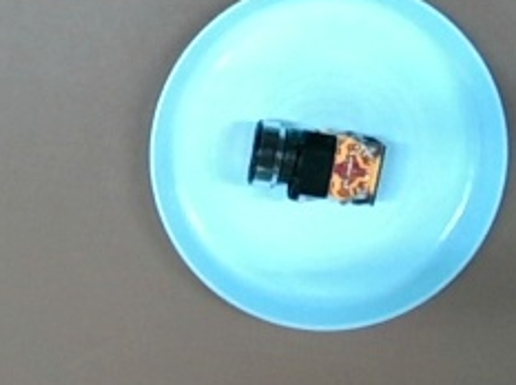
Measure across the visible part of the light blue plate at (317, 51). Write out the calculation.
Real span ≈ 18.6 cm
Edges: (151, 153), (506, 153)
Apparent span = 506 − 151 = 355 px
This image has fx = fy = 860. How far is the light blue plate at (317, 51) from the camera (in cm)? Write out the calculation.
Distance = focal length × real span / apparent span = 860 × 18.6 / 355 = 45.1 cm
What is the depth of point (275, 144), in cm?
43.7
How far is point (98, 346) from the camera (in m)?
0.497
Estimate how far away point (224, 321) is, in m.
0.491
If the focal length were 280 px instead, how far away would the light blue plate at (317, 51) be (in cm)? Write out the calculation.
Distance = focal length × real span / apparent span = 280 × 18.6 / 355 = 14.7 cm
